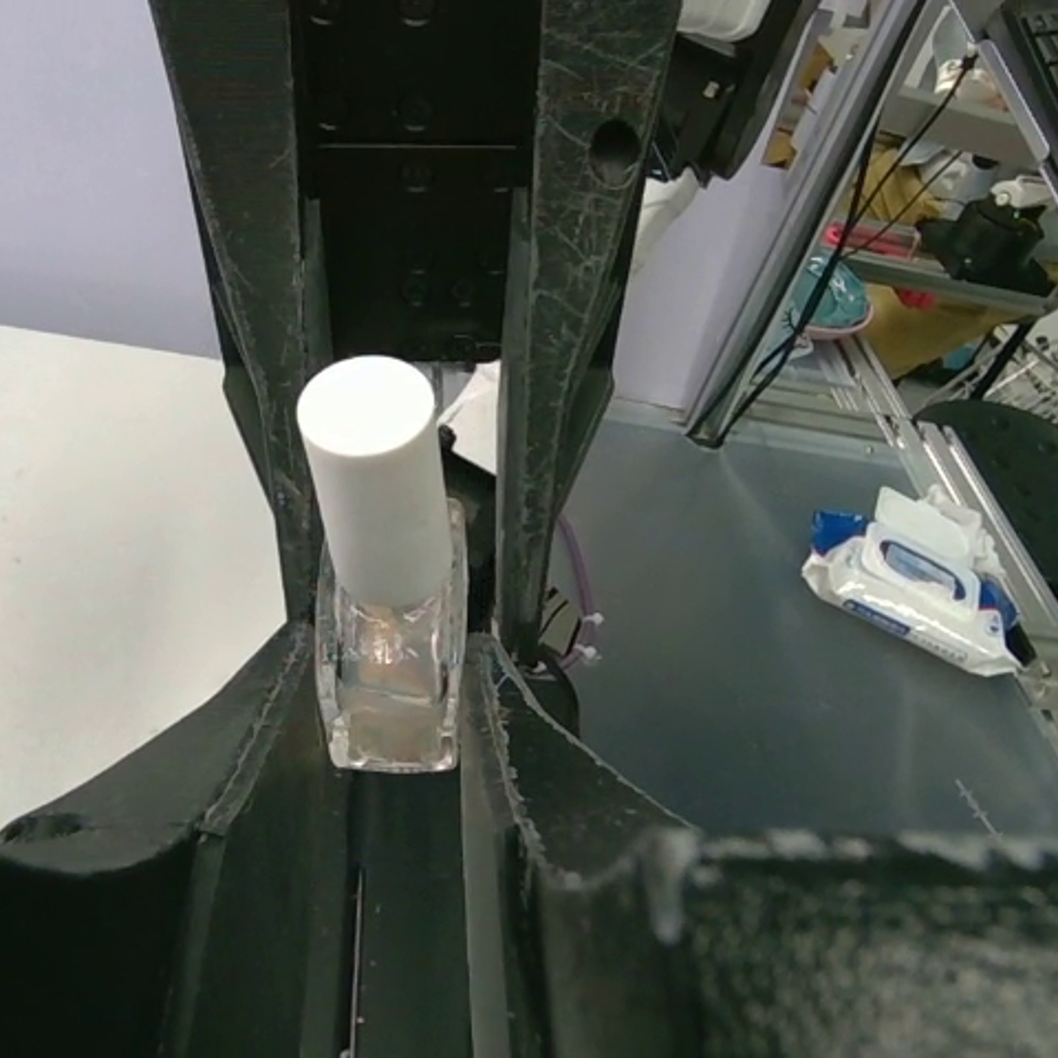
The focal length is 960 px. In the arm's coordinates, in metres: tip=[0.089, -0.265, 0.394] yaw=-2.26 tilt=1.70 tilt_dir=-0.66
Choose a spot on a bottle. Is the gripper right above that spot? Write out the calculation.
Bottle: pixel (389, 594)
Spot straight below the gripper: (393, 648)
Offset right in the picture: about -0.004 m
Offset up in the picture: about -0.011 m (measured in the arm's xy plane; from this camera angle, the point appears above the landing spot)
Picture right, in the arm's axes = (cos(yaw), sin(yaw)) = (cos(-2.26), sin(-2.26)) = (-0.636, -0.772)
Picture up, in the arm's axes = (-sin(yaw), cos(yaw)) = (0.772, -0.636)
Move = offset right * picture right + offset up * picture up = -0.004 * (-0.636, -0.772) + (-0.011) * (0.772, -0.636) = (-0.006, 0.010) m
New position = tip + move = (0.089, -0.265) + (-0.006, 0.010) = (0.083, -0.255) m
Length of the move = sqrt((-0.006)^2 + 0.010^2) = 0.012 m
Lined up (within 0.02 m)? 0.012 < 0.02, so yes
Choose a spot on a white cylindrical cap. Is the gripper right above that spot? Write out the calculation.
White cylindrical cap: pixel (364, 408)
Spot straight below the gripper: (393, 648)
Offset right in the picture: about -0.012 m
Offset up in the picture: about -0.011 m (measured in the arm's xy plane; from this camera angle, the point appears above the landing spot)
Picture right, in the arm's axes = (cos(yaw), sin(yaw)) = (cos(-2.26), sin(-2.26)) = (-0.636, -0.772)
Picture up, in the arm's axes = (-sin(yaw), cos(yaw)) = (0.772, -0.636)
Move = offset right * picture right + offset up * picture up = -0.012 * (-0.636, -0.772) + (-0.011) * (0.772, -0.636) = (-0.001, 0.016) m
New position = tip + move = (0.089, -0.265) + (-0.001, 0.016) = (0.088, -0.249) m
Length of the move = sqrt((-0.001)^2 + 0.016^2) = 0.016 m
Lined up (within 0.02 m)? 0.016 < 0.02, so yes
